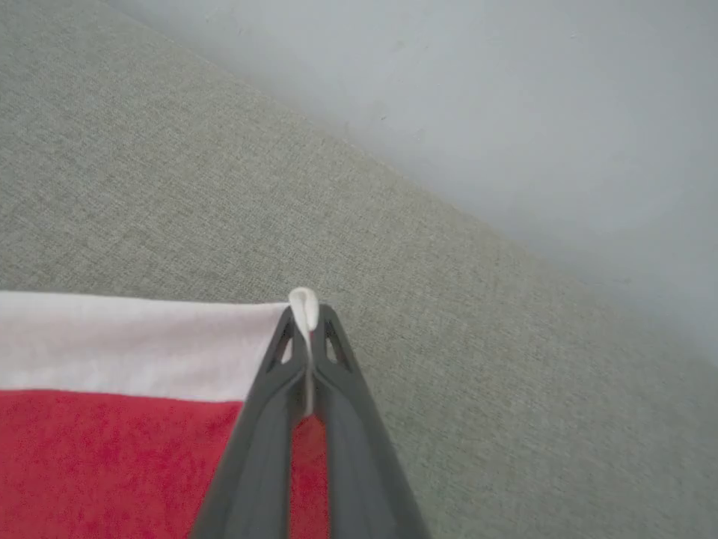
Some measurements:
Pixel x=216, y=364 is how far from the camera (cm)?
About 12.7 centimeters.

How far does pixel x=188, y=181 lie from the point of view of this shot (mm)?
Depth: 157 millimeters.

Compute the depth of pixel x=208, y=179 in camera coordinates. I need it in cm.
16.1 centimeters from the camera.

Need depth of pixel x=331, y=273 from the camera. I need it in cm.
That's 15.4 centimeters.

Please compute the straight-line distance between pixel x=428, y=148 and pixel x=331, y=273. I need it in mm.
212 millimeters

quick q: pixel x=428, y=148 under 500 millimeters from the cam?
yes

